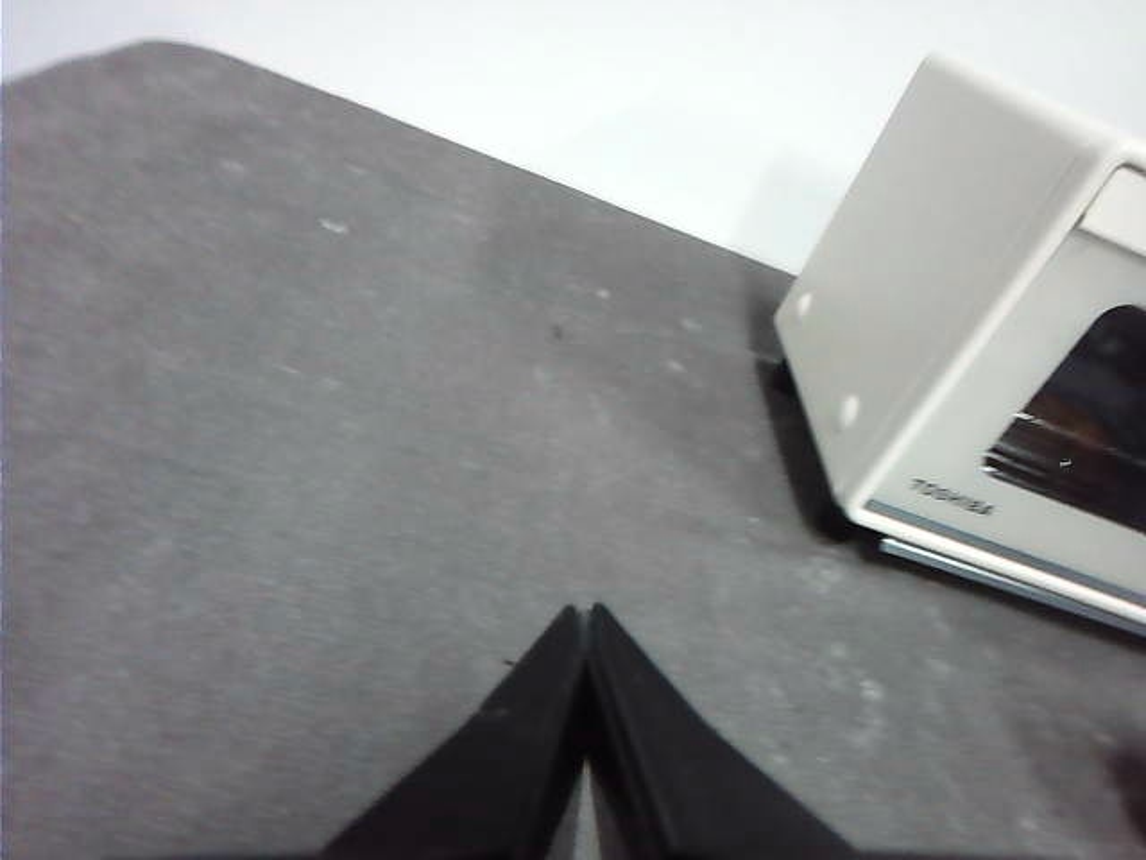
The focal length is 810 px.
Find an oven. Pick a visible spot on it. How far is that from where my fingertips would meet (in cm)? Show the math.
Where the fingertips would meet: pixel (593, 626), depth: about 12.3 cm
Oven: pixel (976, 321), depth: about 32.1 cm
Forward = object depth - fingertip depth = 32.1 - 12.3 = 19.8 cm
Right of the fingertips: about 15.2 cm
Down from the fingertips: about -7.3 cm
Straight-line distance = sqrt(forward^2 + right^2 + down^2) = sqrt(19.8^2 + 15.2^2 + (-7.3)^2) = 26.0 cm
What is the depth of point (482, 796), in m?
0.074
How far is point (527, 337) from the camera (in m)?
0.459
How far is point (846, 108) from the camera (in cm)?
67.4
